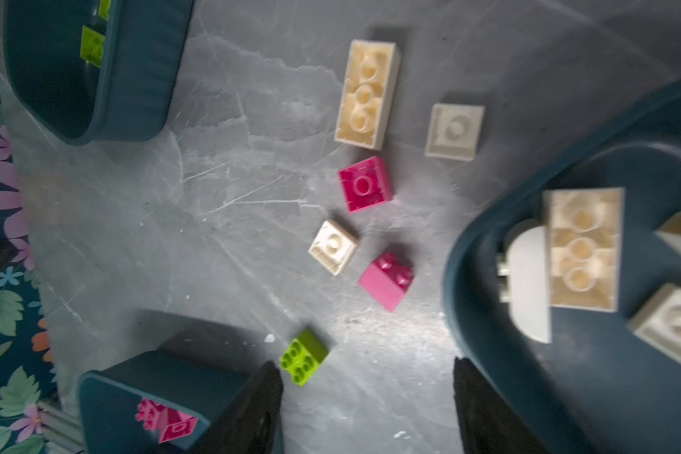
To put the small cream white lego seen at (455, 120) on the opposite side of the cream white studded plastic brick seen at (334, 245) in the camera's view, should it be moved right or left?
Left

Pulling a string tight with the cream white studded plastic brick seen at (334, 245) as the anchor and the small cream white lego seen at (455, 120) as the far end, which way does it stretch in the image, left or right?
Right

